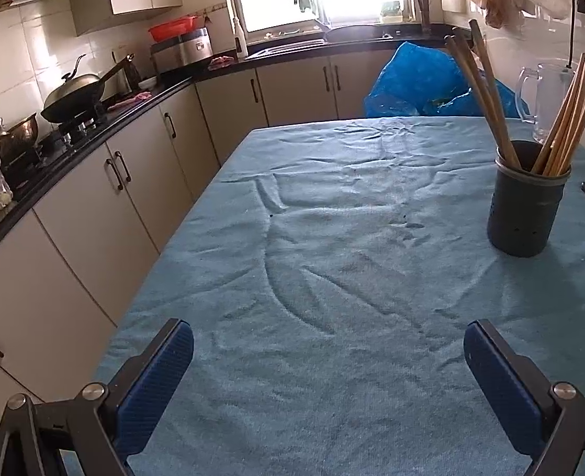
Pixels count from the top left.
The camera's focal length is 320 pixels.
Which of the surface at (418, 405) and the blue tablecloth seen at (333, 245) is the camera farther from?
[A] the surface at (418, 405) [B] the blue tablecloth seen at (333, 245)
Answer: B
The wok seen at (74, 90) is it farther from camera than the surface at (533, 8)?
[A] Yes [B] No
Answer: A
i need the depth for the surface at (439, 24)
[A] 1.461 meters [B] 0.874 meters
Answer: A
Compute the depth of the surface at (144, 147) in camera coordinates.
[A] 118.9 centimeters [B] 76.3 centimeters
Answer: A
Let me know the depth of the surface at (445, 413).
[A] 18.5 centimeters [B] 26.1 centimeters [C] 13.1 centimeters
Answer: A
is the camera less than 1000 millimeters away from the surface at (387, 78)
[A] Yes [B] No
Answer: A
